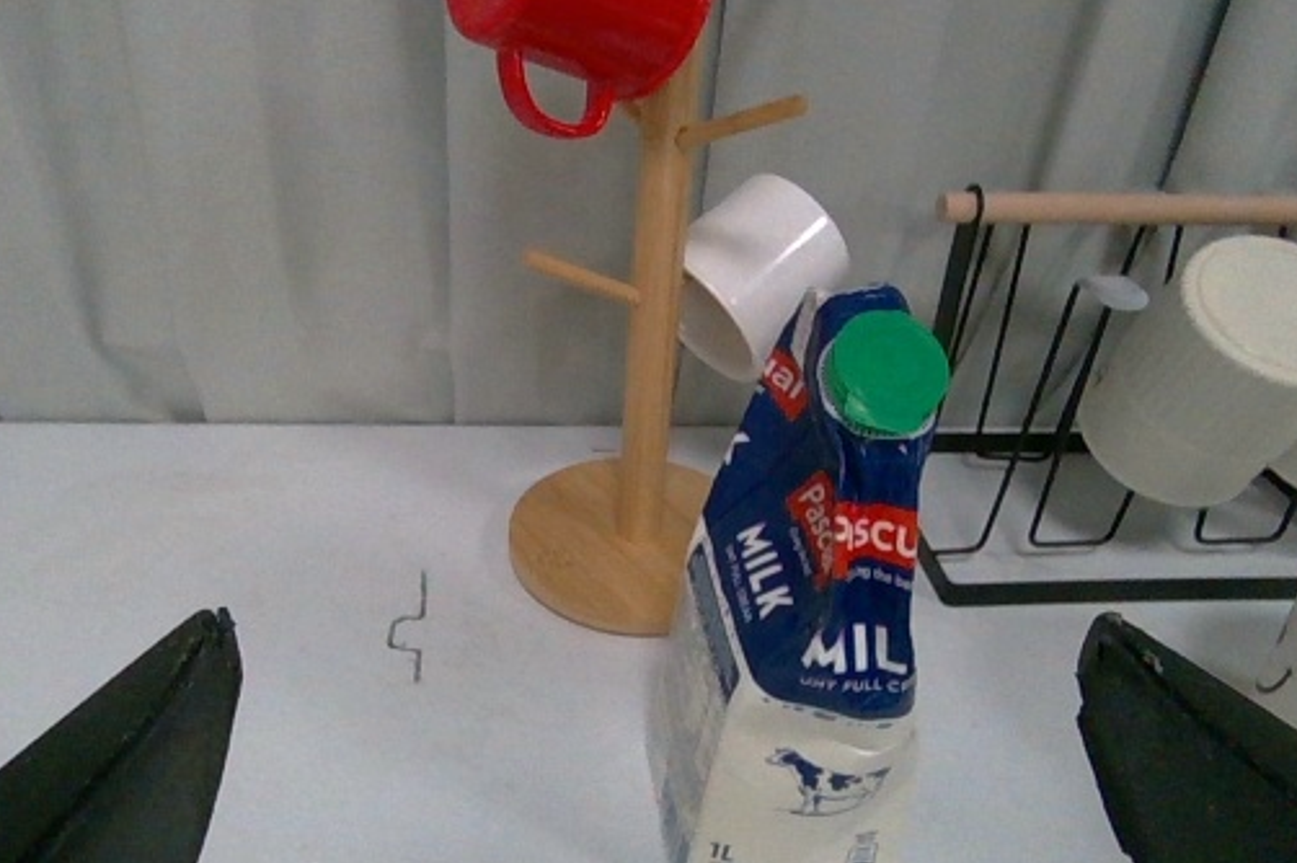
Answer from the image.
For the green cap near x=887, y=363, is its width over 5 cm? No.
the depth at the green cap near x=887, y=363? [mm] 257
